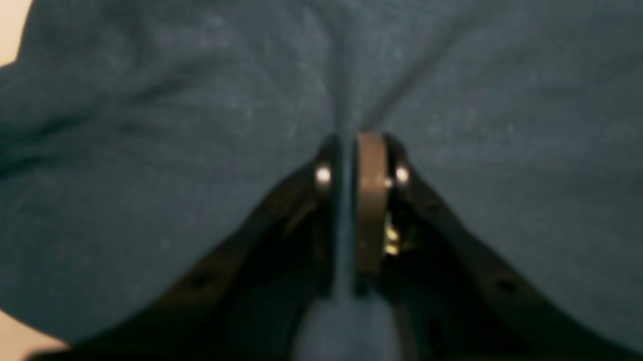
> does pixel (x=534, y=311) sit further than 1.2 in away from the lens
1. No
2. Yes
2.
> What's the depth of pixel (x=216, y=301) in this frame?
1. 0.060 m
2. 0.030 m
1.
